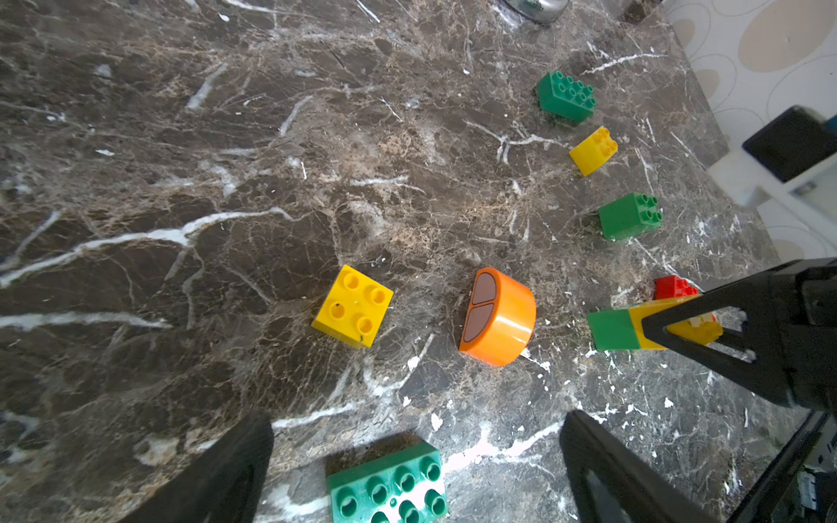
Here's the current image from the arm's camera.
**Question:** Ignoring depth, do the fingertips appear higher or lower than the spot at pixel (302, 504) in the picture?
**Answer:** Higher.

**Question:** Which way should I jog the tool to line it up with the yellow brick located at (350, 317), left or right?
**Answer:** Left.

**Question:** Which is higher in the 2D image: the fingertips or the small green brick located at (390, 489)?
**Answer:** The fingertips.

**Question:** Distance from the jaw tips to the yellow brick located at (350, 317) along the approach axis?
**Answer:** 6 cm.

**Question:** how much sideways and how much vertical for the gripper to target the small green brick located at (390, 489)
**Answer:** Left by 1 cm, down by 9 cm.

